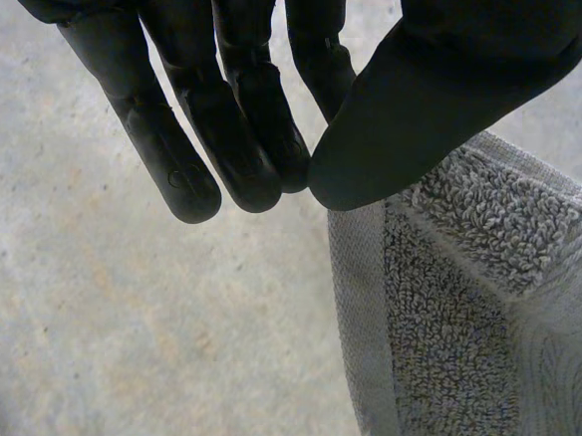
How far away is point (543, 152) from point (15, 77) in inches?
43.45

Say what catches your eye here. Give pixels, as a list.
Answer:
- towel [478, 304]

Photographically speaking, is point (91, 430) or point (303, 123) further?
point (303, 123)

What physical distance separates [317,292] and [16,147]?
2.020 feet

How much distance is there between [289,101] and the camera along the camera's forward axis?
818mm

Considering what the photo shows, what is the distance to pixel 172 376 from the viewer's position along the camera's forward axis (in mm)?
646

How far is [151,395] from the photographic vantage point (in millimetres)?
635

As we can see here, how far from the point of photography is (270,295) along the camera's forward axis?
0.699 metres

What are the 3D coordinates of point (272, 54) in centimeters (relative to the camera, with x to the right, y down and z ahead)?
(-4.0, -35.6, 84.5)

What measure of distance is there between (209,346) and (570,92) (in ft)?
3.201

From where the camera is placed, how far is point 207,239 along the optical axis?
71.6 cm

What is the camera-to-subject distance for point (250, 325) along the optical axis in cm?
68.1

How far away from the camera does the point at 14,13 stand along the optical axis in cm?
80.4

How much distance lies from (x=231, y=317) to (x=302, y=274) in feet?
0.478

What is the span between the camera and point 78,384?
63.0cm

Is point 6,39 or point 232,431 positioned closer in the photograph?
point 232,431

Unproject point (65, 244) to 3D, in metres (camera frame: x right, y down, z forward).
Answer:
(-0.395, 0.046, 0.689)
